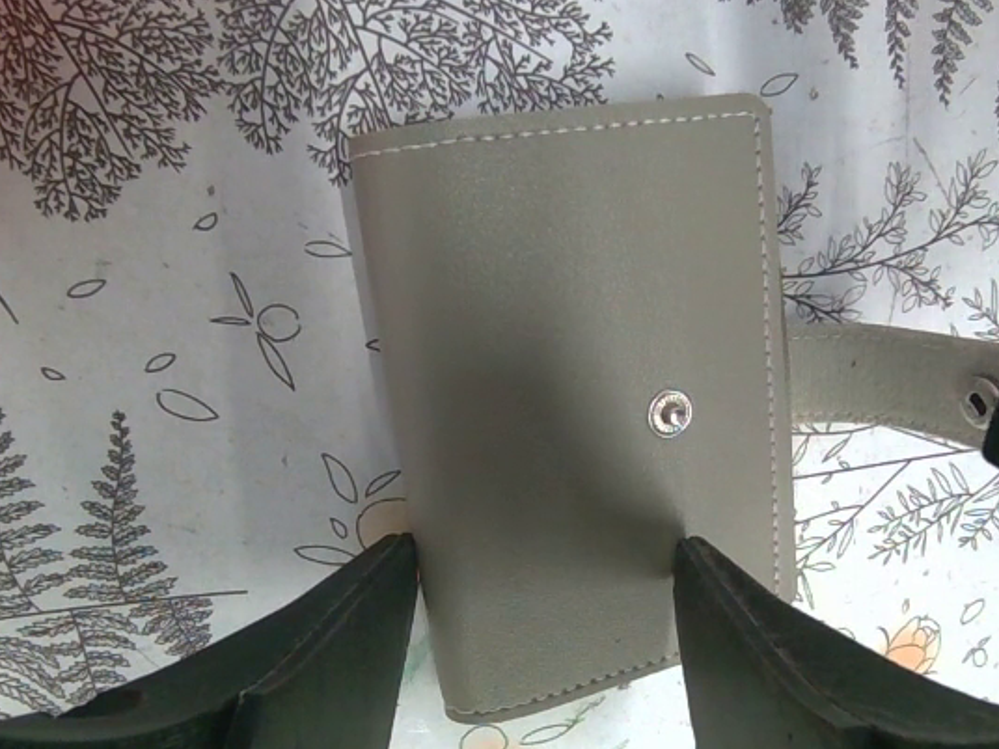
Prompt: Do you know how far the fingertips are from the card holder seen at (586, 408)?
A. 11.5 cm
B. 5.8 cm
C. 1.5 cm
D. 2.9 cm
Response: D.

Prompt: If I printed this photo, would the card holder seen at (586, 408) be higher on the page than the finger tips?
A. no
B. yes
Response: B.

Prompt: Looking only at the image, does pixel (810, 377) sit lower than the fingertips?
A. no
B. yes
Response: A.

